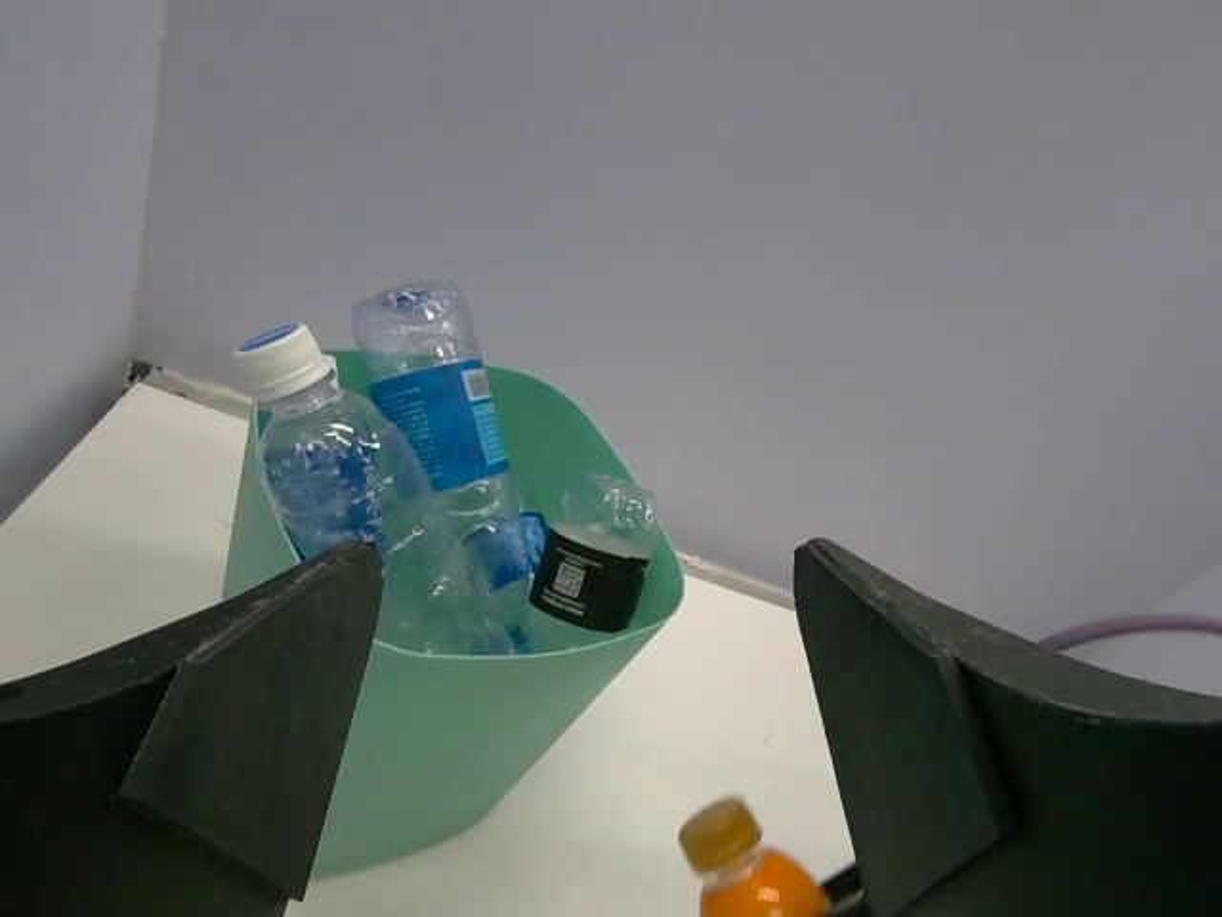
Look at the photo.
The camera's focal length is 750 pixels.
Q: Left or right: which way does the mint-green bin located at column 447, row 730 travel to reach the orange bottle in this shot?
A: right
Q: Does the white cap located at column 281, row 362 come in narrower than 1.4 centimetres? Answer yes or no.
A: no
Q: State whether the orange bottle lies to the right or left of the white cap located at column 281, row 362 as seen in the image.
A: right
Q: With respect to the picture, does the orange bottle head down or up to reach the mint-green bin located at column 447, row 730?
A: up
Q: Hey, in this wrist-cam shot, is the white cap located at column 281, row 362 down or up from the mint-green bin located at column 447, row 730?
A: up
